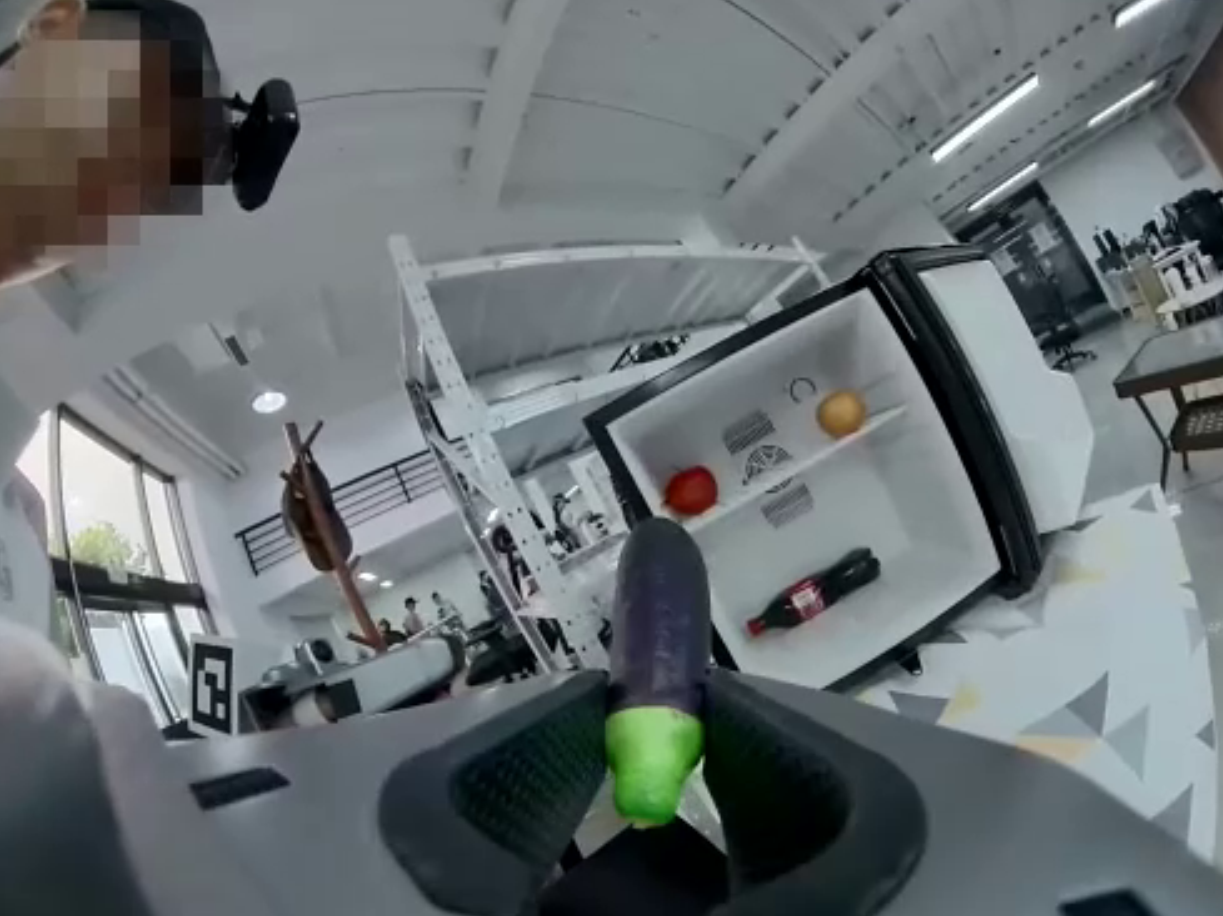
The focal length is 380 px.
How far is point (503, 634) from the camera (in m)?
2.14
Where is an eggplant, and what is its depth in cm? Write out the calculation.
Location: (664, 591)
Edges: (611, 669), (704, 674)
Size in pixels = sqrt((704 - 611)**2 + (674 - 669)**2) = 93 px
Actual size ~ 2.8 cm
Distance = focal length * actual size / size in pixels = 380 * 2.8 / 93 = 11.4 cm
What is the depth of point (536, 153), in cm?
147.4
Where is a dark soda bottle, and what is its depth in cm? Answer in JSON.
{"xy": [859, 569], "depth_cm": 57.0}
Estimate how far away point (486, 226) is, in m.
1.55
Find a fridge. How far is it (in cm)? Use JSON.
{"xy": [964, 464], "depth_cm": 42.0}
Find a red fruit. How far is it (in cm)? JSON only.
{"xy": [691, 489], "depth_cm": 56.7}
